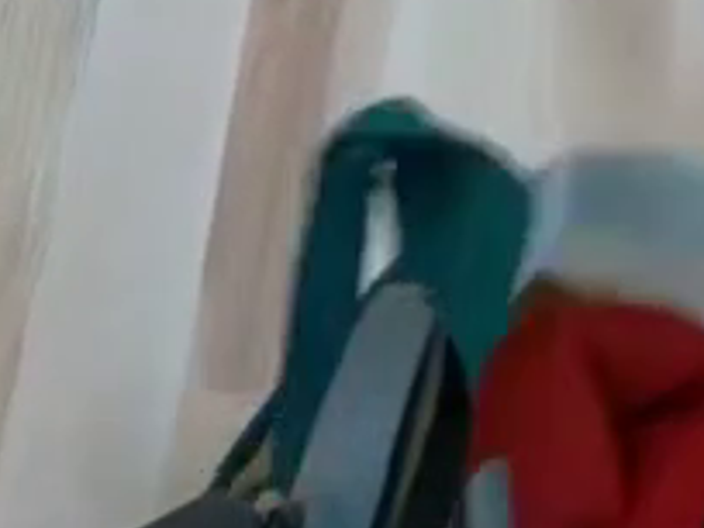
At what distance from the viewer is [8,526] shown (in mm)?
270

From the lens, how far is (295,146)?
1.075ft

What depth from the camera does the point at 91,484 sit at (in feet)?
0.916

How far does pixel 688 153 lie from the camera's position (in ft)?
1.171

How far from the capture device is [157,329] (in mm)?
299

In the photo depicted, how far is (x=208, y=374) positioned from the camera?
0.297 m

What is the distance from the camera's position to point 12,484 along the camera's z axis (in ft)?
0.900

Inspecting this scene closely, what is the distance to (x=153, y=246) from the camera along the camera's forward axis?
0.306 metres

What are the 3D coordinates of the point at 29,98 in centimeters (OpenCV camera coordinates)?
(-9.2, -4.7, 31.3)

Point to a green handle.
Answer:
(402,191)

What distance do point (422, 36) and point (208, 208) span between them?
0.088m

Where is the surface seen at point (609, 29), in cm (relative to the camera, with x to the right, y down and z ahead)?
(7.7, -7.1, 36.8)

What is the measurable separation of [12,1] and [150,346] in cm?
11.2
